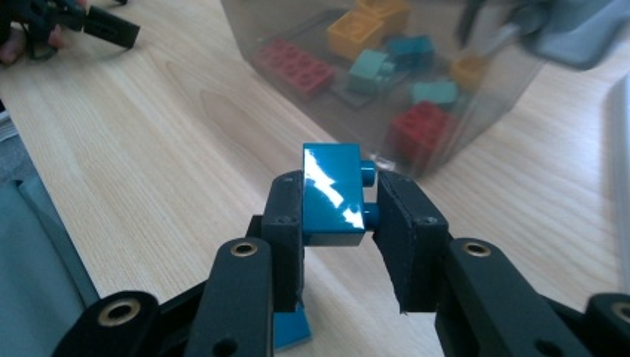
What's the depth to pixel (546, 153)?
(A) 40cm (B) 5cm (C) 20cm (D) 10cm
(C)
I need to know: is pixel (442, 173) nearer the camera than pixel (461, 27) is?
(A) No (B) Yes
(A)
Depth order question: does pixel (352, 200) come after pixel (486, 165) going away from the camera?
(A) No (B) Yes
(A)
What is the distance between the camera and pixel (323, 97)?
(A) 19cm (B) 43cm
(A)
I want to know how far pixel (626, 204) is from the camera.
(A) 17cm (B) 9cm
(A)
